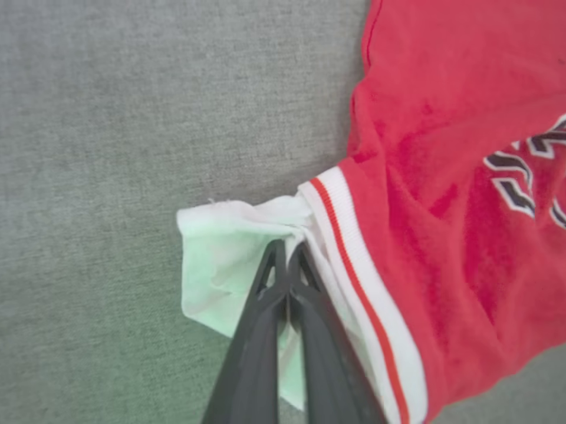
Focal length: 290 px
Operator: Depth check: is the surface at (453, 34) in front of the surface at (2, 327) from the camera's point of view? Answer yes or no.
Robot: no
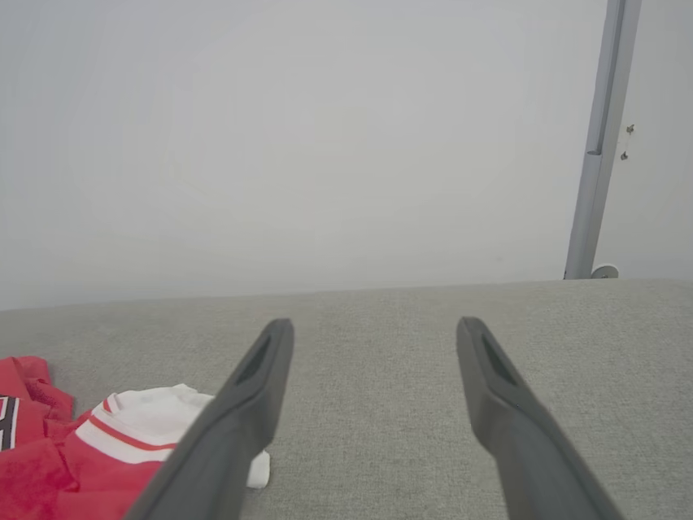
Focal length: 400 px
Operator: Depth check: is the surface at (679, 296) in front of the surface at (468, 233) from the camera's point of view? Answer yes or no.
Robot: yes
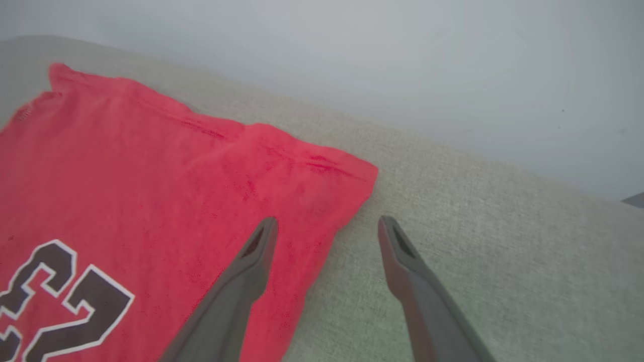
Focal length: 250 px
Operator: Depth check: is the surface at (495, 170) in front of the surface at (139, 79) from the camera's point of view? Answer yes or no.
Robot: yes
